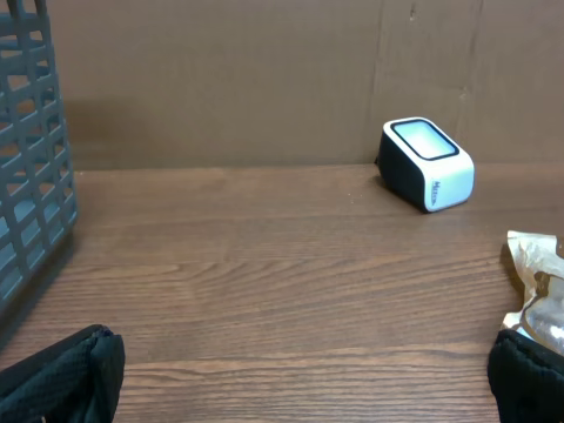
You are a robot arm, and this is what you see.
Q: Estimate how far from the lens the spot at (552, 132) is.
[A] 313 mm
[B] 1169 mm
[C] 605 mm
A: C
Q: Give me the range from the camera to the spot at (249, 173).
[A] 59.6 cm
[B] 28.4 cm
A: A
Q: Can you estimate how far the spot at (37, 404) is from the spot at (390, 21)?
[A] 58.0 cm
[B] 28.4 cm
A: A
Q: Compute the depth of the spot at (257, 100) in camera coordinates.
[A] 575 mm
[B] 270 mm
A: A
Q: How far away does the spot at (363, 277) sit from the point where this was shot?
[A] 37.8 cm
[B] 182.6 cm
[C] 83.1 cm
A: A
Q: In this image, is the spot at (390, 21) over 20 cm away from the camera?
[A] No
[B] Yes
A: B
